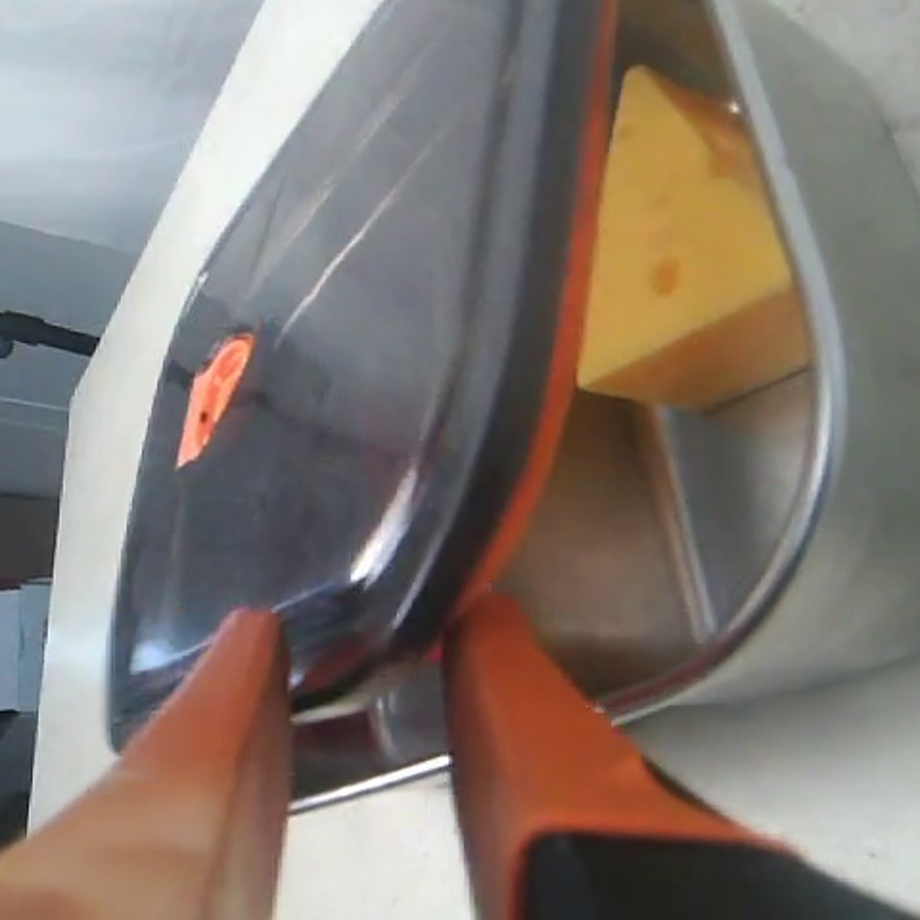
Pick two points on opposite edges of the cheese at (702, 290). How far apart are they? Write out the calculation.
Physical size ≈ 6.1 cm
Edge pixels: (687, 407), (727, 107)
Size in pixels = √((727 − 687)² + (407 − 107)²) = 303 px
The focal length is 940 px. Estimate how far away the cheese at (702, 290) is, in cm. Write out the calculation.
Distance = focal length × physical size / size in pixels = 940 × 6.1 / 303 = 18.9 cm
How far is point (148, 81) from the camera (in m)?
0.732
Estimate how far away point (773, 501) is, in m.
0.184
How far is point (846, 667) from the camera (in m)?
0.157
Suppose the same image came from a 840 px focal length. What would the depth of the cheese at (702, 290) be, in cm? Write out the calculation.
Distance = focal length × physical size / size in pixels = 840 × 6.1 / 303 = 16.9 cm
